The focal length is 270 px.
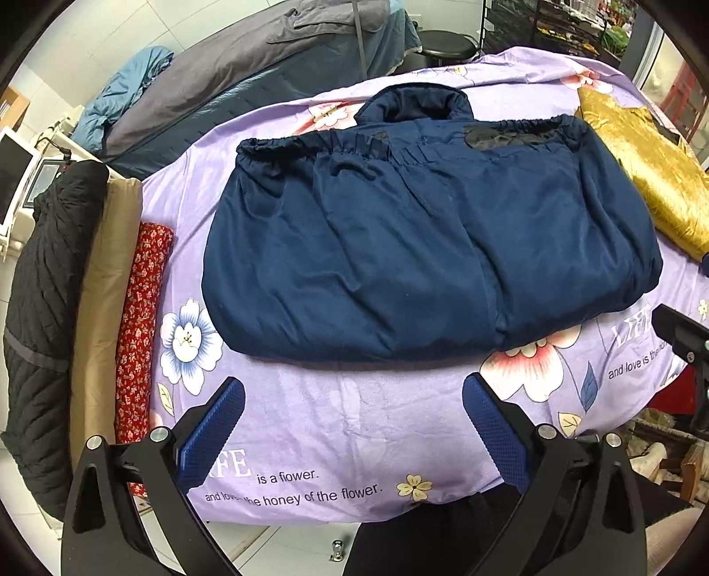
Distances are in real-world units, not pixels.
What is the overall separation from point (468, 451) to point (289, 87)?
1144 mm

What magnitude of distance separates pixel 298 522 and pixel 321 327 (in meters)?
0.28

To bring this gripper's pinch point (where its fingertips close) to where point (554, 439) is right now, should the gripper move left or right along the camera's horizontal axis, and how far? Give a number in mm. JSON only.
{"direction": "right", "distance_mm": 62}

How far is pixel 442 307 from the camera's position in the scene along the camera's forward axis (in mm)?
219

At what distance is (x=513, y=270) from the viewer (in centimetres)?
20.6

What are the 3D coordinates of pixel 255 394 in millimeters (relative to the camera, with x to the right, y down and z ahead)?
(-133, 128, 332)

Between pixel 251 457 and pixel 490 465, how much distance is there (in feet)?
1.04

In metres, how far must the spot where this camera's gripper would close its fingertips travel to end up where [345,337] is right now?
0.12

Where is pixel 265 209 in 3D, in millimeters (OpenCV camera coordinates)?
(-107, -107, 305)

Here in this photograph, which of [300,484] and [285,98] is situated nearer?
[300,484]

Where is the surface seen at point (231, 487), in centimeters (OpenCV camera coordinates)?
(-17.8, 27.5, 29.6)

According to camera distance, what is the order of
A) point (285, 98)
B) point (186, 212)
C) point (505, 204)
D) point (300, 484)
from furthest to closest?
1. point (285, 98)
2. point (186, 212)
3. point (300, 484)
4. point (505, 204)

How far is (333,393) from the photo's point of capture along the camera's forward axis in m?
0.31

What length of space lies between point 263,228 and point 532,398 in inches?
15.28

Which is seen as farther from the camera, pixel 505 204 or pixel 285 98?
pixel 285 98

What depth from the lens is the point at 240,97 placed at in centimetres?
75.9

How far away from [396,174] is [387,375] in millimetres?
222

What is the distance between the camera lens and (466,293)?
0.707ft

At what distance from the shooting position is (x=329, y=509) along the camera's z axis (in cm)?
27.1

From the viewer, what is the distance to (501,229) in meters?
0.21

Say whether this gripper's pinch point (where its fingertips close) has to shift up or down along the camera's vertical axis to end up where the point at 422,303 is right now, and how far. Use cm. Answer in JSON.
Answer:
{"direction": "up", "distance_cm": 3.1}

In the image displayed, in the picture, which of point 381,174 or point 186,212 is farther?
point 186,212

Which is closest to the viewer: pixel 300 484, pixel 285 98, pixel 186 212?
pixel 300 484

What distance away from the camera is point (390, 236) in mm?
234

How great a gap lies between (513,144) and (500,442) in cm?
35.6

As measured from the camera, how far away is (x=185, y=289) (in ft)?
1.33

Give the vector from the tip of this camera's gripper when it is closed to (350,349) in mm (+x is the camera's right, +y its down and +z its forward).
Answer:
(-4, 13, 124)
